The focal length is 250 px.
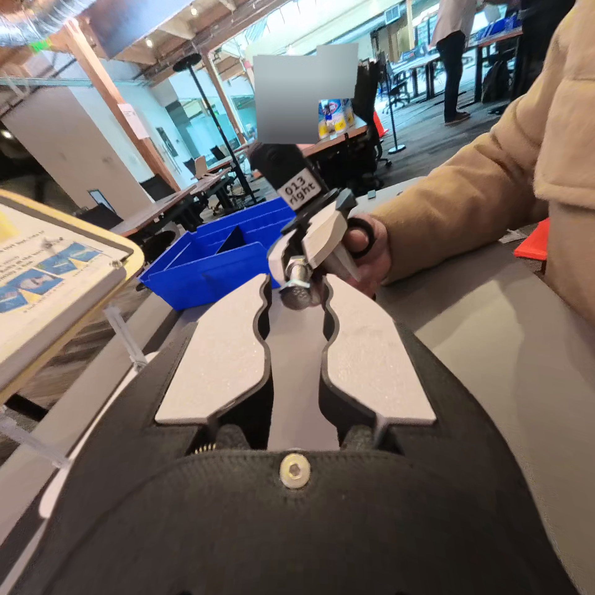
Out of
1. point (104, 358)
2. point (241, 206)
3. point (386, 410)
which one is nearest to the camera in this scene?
point (386, 410)

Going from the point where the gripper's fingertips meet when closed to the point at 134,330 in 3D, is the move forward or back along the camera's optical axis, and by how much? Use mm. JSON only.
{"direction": "forward", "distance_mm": 415}

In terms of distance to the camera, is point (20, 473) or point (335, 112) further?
point (335, 112)

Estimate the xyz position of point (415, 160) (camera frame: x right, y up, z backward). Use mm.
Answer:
(1387, 1610, -2937)

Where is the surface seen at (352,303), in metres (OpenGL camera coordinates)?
(0.023, -0.002, -0.102)

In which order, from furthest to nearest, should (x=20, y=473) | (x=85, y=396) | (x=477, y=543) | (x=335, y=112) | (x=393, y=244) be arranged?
1. (x=335, y=112)
2. (x=85, y=396)
3. (x=20, y=473)
4. (x=393, y=244)
5. (x=477, y=543)

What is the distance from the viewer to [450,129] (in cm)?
336.0

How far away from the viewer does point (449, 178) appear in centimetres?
32.0

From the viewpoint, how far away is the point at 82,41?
317.2 cm

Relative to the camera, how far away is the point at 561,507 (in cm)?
15.2

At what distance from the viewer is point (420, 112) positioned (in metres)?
4.659

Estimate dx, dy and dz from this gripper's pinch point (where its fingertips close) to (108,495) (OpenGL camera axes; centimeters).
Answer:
(-3.7, -4.9, 9.4)

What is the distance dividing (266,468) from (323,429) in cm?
21.5

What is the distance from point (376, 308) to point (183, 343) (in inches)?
2.86

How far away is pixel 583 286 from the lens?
0.709 feet

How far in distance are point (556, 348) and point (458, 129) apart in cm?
417.2

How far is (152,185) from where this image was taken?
11.433 ft

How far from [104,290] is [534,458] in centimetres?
42.4

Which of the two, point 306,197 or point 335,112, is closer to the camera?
point 306,197

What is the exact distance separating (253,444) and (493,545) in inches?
9.92

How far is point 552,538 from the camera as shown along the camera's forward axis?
14.5 cm

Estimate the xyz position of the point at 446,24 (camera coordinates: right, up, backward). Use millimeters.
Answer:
(1708, 3131, -2858)

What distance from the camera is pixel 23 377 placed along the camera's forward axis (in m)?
0.217

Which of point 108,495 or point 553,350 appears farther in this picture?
point 553,350

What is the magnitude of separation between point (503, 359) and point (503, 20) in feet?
15.166

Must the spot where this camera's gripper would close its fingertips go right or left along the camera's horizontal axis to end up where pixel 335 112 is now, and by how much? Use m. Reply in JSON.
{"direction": "right", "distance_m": 0.226}

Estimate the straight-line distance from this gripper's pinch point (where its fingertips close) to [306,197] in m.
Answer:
0.166
